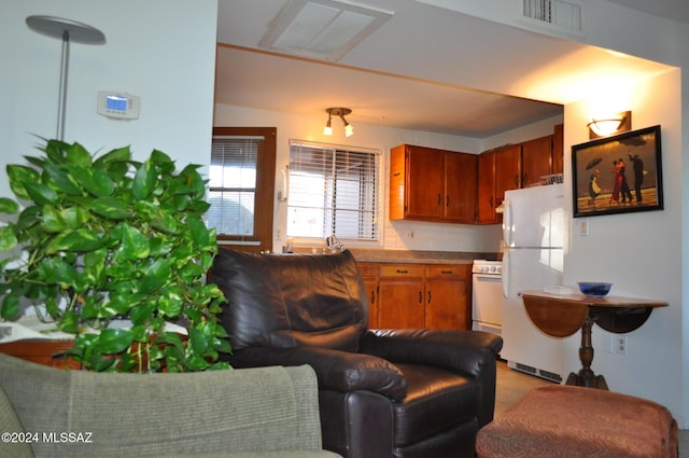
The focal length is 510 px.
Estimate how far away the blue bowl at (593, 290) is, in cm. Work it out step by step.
Opposite edges: (578, 287), (611, 288)
Physical span: about 21.2 cm
Span in pixels = sqrt((611 - 578)^2 + (288 - 287)^2) = 33 px
Depth = focal length * physical span / span in pixels = 510 * 21.2 / 33 = 327.6 cm
